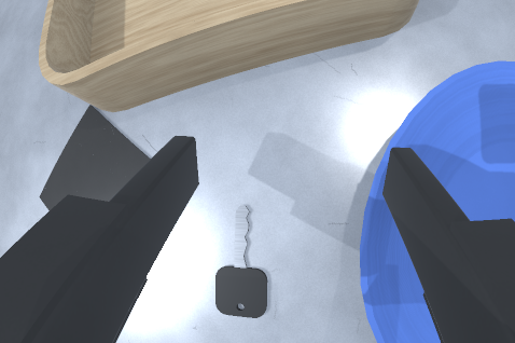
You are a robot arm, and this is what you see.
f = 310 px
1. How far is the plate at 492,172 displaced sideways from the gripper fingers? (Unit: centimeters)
10.8 centimeters to the right, approximately.
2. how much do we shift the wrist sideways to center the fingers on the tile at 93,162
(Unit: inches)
Probably 4.9 inches to the left.
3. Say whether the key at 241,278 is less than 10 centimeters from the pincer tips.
Yes.
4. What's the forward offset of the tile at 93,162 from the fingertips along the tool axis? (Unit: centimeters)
Close to 3.6 centimeters.
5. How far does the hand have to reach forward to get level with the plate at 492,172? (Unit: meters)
Approximately 0.019 meters.
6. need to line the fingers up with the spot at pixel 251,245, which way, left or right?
Confirmed: left.
